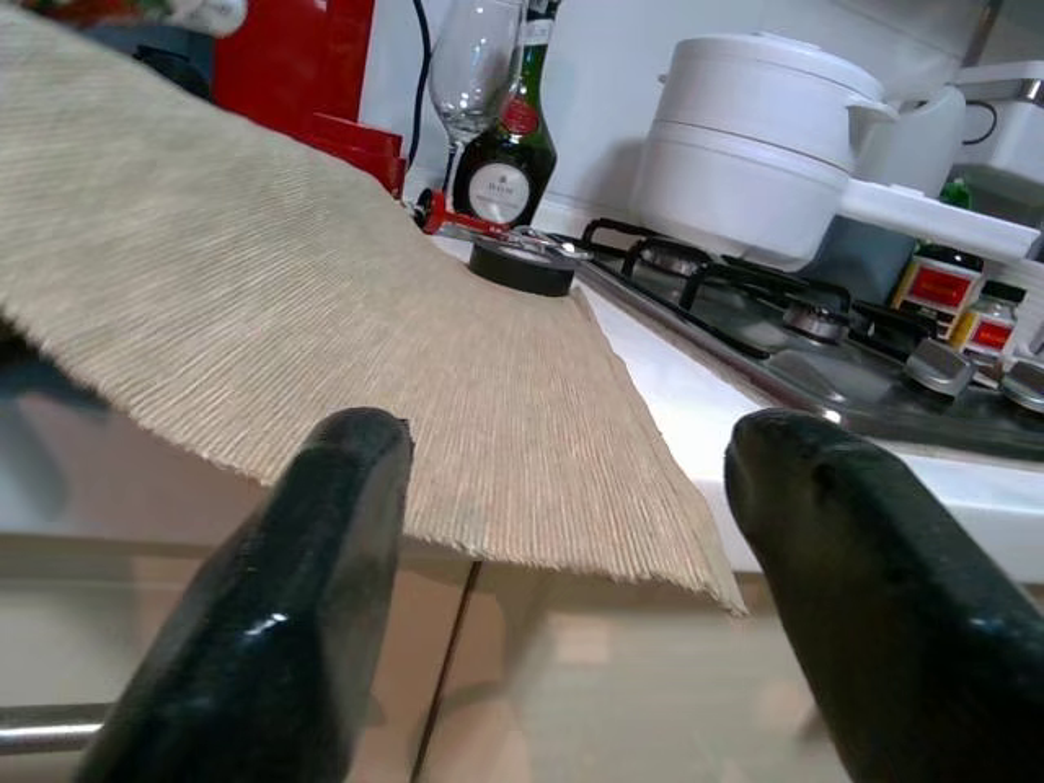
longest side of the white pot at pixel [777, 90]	19 centimetres
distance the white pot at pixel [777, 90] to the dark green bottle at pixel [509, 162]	24 centimetres
